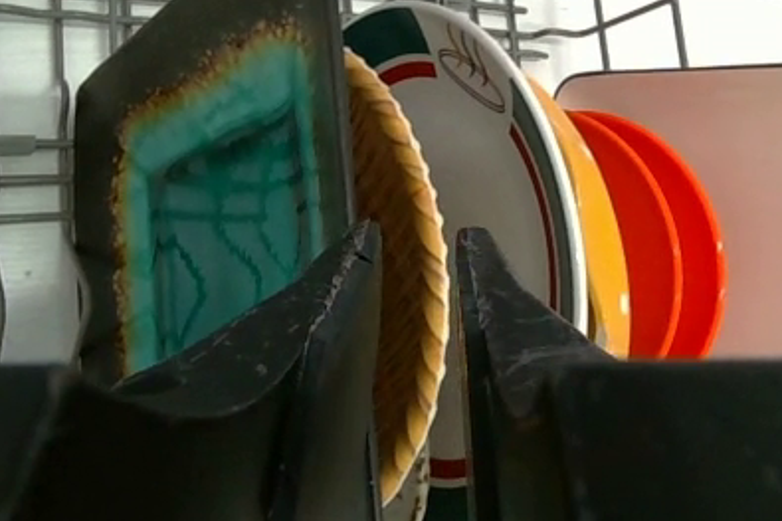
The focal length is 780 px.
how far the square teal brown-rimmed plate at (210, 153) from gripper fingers 11.0 centimeters
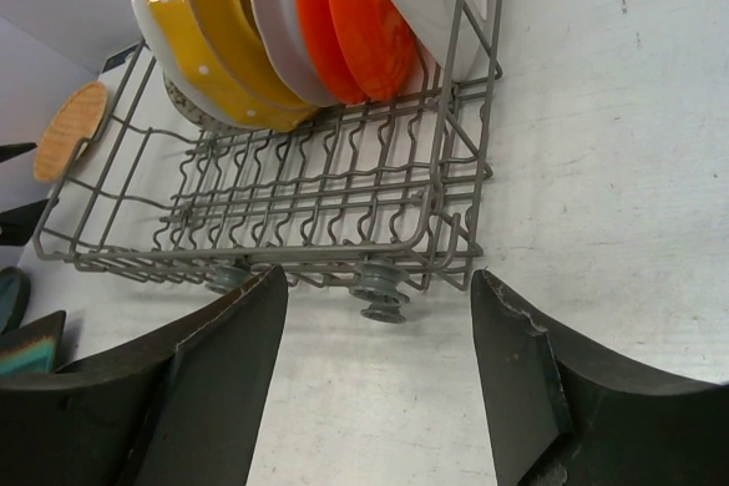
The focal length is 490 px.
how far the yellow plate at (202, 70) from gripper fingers 26.6 centimeters
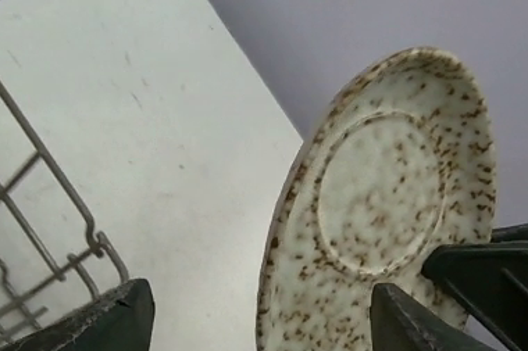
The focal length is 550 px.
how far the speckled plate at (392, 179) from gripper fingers 9.2 centimeters
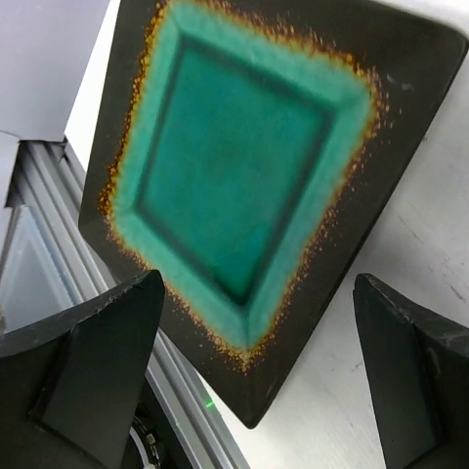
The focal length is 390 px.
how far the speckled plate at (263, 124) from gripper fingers 8.5 centimeters
